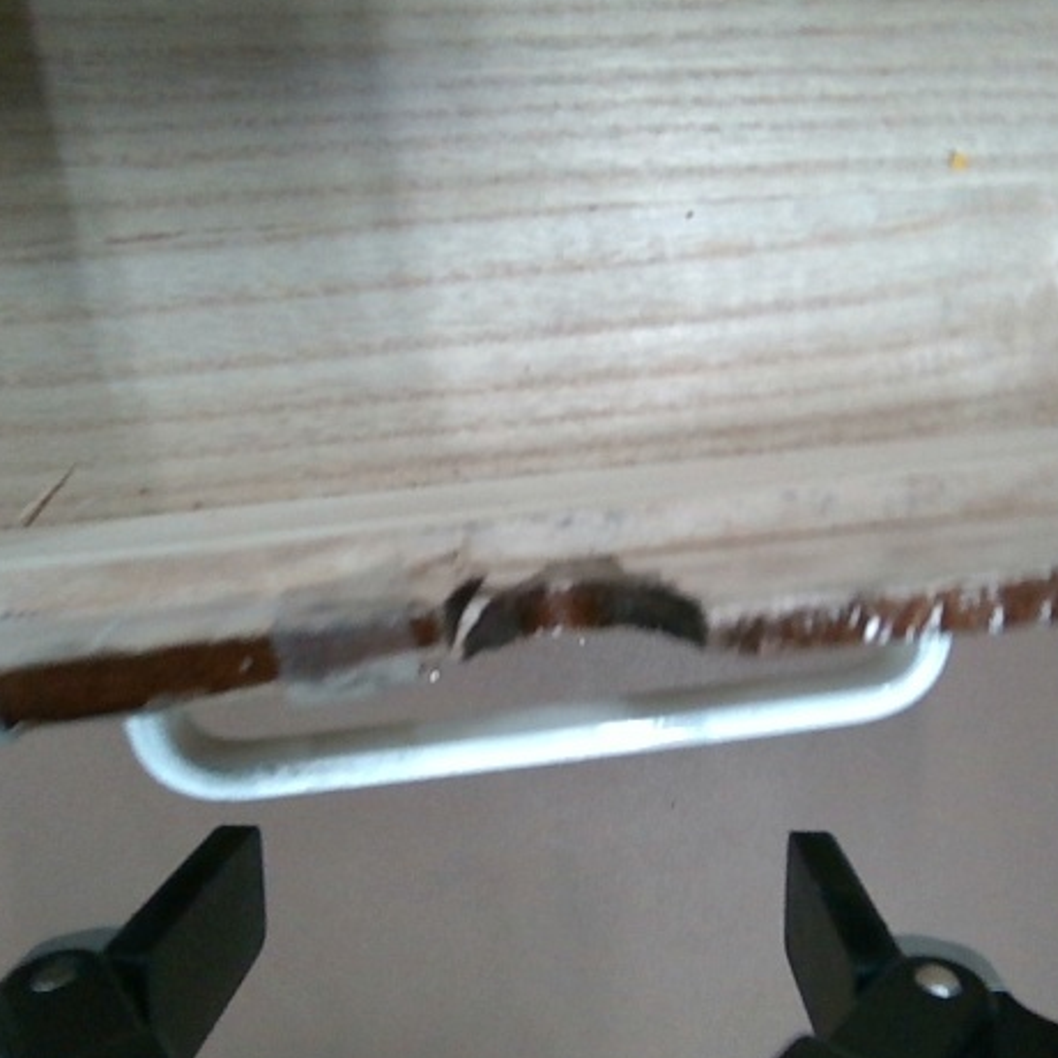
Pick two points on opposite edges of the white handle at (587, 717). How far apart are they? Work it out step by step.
True size: about 16.0 cm
Opposite edges: (140, 762), (932, 684)
Size in pixels = sqrt((932 - 140)^2 + (762 - 684)^2) = 796 px
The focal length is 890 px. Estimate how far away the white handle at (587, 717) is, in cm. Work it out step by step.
Depth = focal length * true size / size in pixels = 890 * 16.0 / 796 = 17.9 cm
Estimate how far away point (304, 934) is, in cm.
33.9
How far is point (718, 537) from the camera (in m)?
0.16
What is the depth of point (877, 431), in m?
0.20
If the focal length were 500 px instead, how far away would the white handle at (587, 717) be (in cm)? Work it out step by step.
Depth = focal length * true size / size in pixels = 500 * 16.0 / 796 = 10.1 cm
